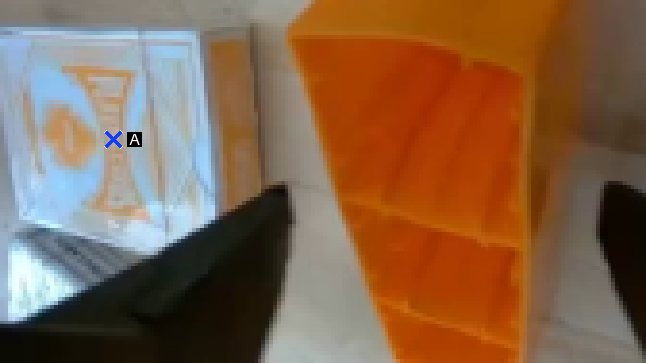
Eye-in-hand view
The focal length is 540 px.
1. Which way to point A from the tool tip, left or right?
Left
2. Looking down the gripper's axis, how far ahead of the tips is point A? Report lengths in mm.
35 millimetres
